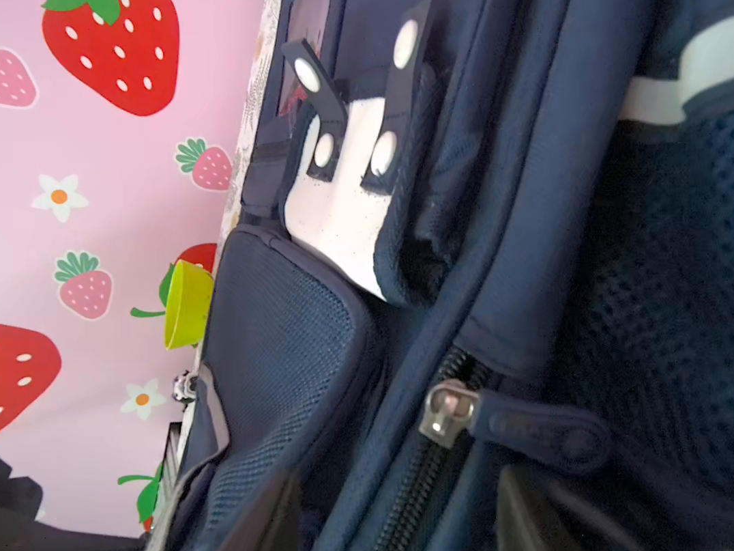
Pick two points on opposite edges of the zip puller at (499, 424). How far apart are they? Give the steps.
Real size ≈ 3.8 cm
Opposite edges: (425, 407), (611, 451)
Size in pixels = √((611 − 425)² + (451 − 407)²) = 191 px
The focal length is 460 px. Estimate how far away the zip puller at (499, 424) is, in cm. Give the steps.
Distance = focal length × real size ÷ size in pixels = 460 × 3.8 ÷ 191 = 9.2 cm
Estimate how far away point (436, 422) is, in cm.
10.1
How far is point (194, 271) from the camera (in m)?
0.611
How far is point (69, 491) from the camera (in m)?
0.697
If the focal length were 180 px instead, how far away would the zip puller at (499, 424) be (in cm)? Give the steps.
Distance = focal length × real size ÷ size in pixels = 180 × 3.8 ÷ 191 = 3.6 cm
